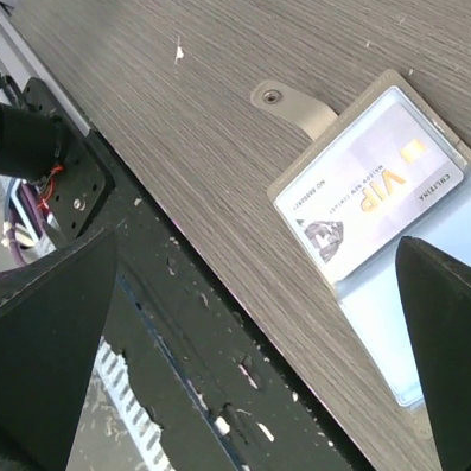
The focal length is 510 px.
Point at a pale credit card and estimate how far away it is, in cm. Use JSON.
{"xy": [382, 173], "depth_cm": 26.7}
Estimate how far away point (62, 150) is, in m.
0.460
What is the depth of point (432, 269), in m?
0.119
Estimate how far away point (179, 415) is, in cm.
33.7
